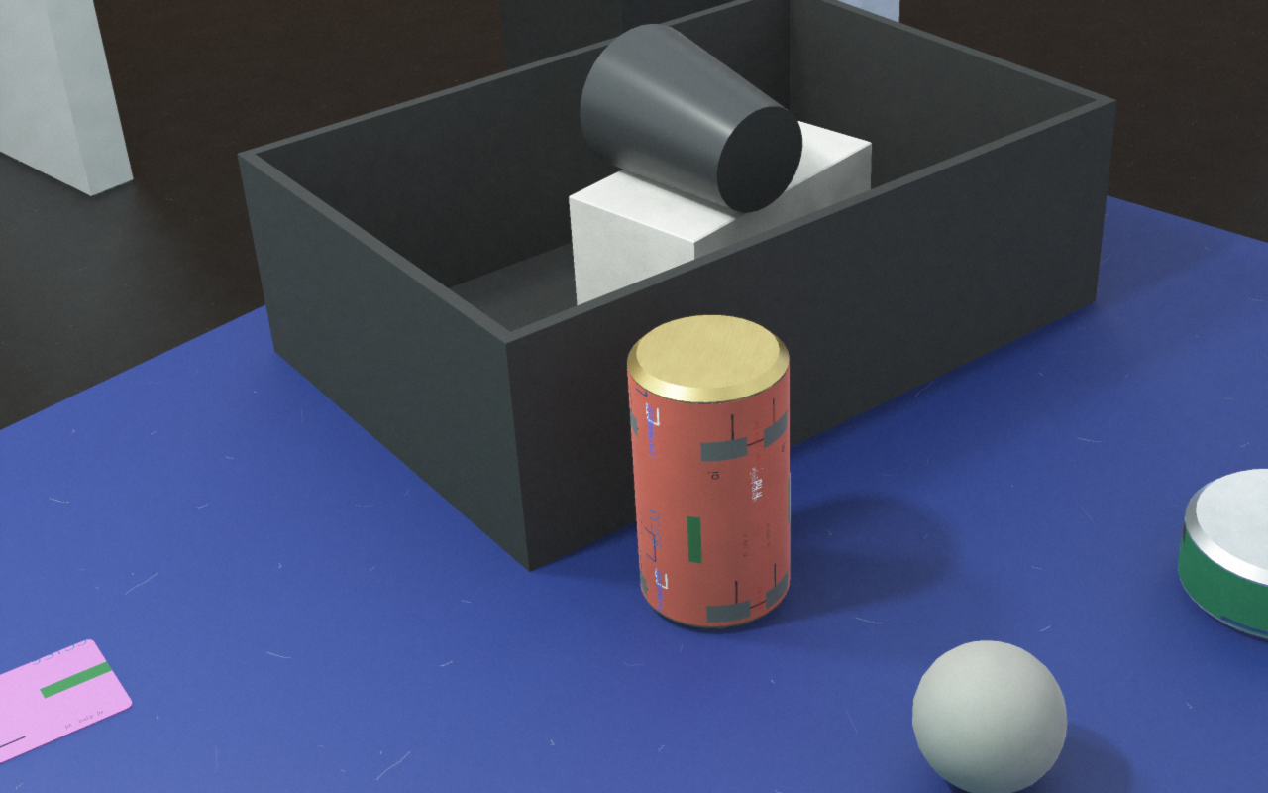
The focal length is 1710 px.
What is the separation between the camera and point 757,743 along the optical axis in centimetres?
67.3

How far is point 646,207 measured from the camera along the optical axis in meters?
0.898

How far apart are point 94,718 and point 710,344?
11.69 inches

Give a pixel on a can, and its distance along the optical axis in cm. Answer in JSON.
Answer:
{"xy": [711, 469], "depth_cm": 68.4}

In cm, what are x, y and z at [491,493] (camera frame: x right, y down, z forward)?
(-6.5, 4.4, 77.6)

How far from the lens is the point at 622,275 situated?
91.2 centimetres

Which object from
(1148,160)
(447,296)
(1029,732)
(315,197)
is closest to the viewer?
(1029,732)

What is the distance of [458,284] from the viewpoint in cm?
100.4

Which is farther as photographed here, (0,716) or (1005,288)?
(1005,288)

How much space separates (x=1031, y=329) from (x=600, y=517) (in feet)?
0.945

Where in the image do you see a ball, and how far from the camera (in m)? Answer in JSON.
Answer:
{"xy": [990, 718], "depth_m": 0.611}

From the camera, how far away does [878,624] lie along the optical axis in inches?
28.74

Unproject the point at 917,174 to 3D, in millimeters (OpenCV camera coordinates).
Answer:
(138, -107, 827)

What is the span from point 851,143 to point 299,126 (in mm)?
2017

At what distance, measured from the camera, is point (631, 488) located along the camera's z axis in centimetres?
79.1

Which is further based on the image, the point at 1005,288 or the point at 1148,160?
the point at 1148,160

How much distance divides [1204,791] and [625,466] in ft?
0.935

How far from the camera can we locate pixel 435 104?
943 millimetres

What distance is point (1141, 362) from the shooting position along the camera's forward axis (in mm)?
899
